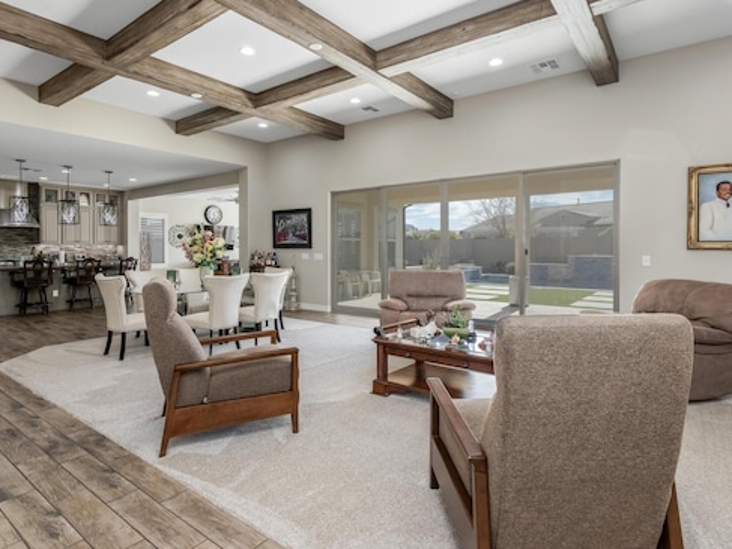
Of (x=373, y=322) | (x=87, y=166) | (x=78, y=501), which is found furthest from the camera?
(x=87, y=166)

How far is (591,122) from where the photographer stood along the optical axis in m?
5.06

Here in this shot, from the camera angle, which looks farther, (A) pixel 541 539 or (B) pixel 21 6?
(B) pixel 21 6

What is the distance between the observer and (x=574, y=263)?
5326 millimetres

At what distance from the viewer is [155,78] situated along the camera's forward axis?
4703mm

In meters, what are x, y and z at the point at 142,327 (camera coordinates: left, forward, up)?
(2.35, 4.59, -0.55)

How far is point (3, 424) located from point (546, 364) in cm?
346

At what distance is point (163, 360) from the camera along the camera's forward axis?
2576 millimetres

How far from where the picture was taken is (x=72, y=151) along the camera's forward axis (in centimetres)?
697

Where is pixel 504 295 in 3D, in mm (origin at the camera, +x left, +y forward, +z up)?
(-1899, 5927, -282)

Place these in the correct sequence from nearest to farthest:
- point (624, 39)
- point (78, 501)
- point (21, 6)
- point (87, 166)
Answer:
point (78, 501)
point (21, 6)
point (624, 39)
point (87, 166)

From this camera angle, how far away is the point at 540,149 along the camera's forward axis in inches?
214

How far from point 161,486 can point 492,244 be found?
493cm

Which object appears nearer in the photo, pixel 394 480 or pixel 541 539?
pixel 541 539

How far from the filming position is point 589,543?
4.70 ft

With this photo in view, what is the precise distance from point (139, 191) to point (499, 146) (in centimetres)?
958

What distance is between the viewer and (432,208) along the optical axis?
6.60 meters

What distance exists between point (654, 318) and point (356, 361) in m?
3.42

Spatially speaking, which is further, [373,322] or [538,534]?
[373,322]

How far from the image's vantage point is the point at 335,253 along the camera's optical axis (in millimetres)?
7724

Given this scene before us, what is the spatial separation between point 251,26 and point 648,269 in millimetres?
4862

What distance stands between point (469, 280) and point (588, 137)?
7.76 feet

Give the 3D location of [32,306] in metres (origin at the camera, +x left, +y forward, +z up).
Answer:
(5.97, 7.82, -0.55)
